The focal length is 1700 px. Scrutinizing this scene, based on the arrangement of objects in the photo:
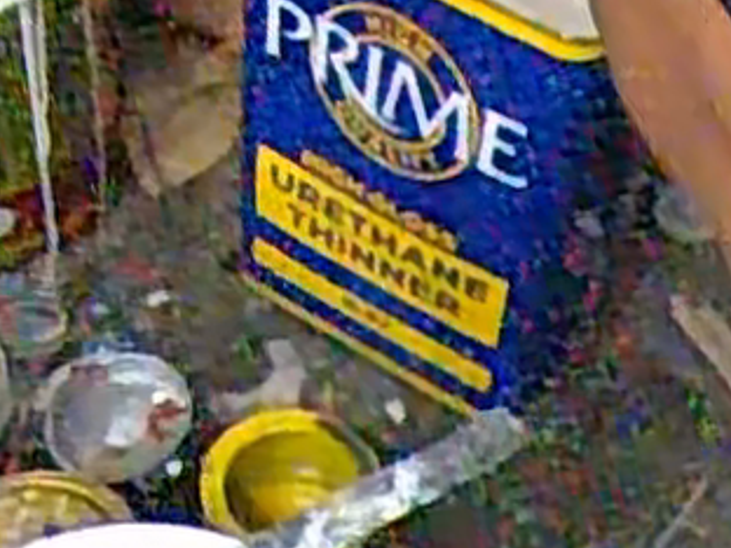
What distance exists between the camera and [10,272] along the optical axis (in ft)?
2.645

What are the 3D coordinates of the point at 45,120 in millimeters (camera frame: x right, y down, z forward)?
(-143, -68, 753)

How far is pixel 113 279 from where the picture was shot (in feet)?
2.690

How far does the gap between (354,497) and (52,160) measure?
0.302 metres

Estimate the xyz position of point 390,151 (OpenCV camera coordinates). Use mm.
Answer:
(10, -51, 705)

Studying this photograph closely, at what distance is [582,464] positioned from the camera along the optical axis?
2.488ft

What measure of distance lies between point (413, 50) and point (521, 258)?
0.349 ft

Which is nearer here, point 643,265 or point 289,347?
point 643,265

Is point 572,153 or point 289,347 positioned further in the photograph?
point 289,347

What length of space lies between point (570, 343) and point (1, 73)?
271 millimetres

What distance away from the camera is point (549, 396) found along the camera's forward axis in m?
0.758

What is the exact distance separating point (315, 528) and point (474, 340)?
0.792 ft

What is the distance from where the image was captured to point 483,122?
663 millimetres

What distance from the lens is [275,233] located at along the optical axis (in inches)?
31.59

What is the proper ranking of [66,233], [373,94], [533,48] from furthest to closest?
1. [66,233]
2. [373,94]
3. [533,48]

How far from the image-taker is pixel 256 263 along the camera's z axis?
830 mm

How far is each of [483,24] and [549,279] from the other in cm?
13.2

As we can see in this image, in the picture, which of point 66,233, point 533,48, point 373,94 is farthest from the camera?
point 66,233

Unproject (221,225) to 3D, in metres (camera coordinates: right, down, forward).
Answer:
(-0.071, -0.023, 0.835)

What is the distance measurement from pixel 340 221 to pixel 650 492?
0.583ft

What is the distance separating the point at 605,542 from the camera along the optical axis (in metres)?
0.752

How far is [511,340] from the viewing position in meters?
0.746

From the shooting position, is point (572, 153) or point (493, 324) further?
point (493, 324)
